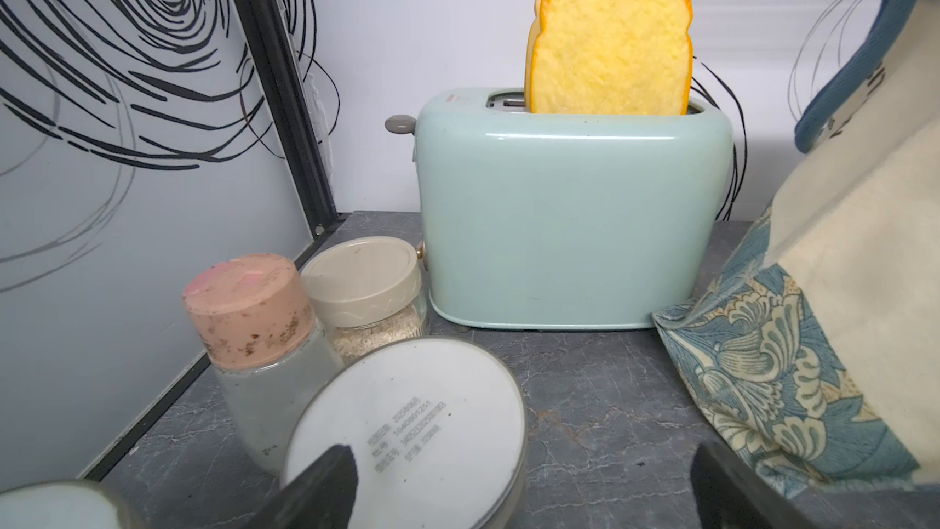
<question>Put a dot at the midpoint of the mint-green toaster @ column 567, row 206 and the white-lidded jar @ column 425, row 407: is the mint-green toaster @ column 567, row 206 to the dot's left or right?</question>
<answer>right</answer>
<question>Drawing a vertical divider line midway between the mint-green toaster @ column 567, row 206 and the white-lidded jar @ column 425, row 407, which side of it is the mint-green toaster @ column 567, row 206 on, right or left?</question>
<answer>right</answer>
